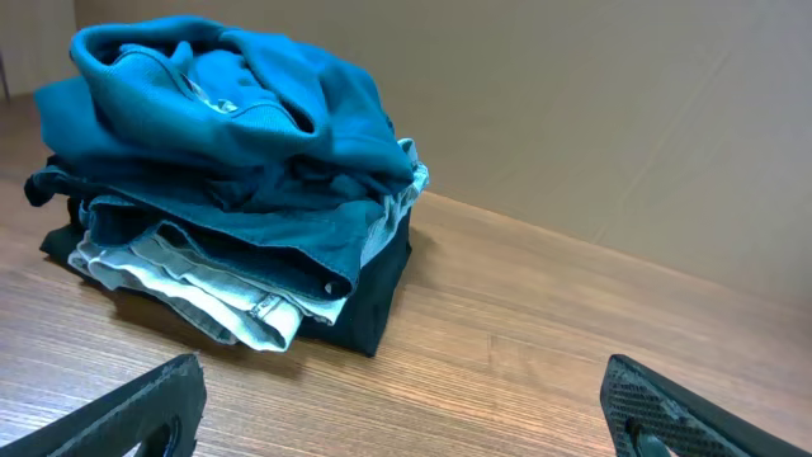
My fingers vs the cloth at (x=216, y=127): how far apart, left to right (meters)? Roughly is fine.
0.12 to the left
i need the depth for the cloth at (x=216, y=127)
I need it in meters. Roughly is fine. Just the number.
0.25
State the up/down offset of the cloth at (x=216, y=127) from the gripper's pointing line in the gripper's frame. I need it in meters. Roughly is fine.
0.02 up
